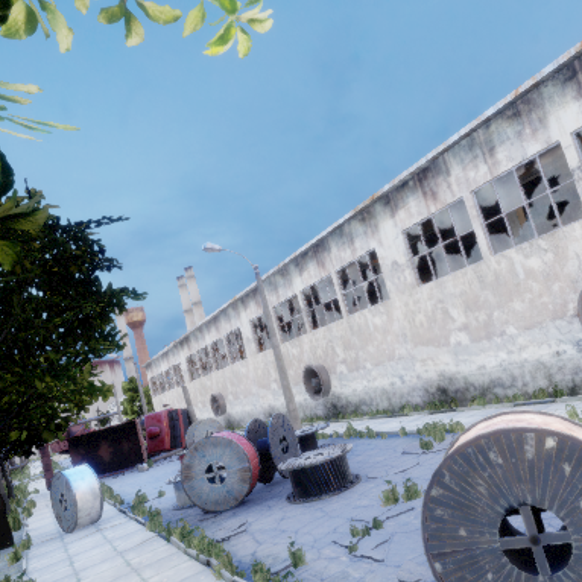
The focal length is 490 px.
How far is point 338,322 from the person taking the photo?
87.8ft

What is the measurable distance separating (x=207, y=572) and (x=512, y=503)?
6.84 m

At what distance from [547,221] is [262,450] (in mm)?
25572

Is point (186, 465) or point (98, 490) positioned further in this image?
point (98, 490)

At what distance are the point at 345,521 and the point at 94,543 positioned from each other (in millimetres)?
8571

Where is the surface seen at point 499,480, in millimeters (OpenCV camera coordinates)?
(1983, 1804, 4432)

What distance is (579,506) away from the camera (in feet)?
13.5

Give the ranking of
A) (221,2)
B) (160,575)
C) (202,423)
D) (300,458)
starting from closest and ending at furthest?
(221,2) → (160,575) → (300,458) → (202,423)

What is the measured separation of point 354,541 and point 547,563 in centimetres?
469

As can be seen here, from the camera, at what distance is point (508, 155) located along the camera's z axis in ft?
53.9

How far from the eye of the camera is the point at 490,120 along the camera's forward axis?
16861 millimetres

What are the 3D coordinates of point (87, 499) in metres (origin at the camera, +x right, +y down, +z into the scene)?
(-6.74, 7.01, 16.65)

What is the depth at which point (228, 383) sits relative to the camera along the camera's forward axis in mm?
42340

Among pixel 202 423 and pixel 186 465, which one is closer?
pixel 186 465

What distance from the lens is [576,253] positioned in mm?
14788

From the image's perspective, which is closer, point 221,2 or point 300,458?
point 221,2

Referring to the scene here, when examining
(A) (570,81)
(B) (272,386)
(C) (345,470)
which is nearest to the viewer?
(C) (345,470)

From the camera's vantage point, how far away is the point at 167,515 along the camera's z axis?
15146 millimetres

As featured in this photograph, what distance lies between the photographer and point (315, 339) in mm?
29059

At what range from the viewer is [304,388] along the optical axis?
30985mm

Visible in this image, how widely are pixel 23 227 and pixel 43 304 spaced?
9109 millimetres

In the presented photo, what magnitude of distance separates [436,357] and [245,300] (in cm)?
1904

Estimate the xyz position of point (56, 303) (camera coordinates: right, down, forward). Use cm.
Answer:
(-457, 26, 995)
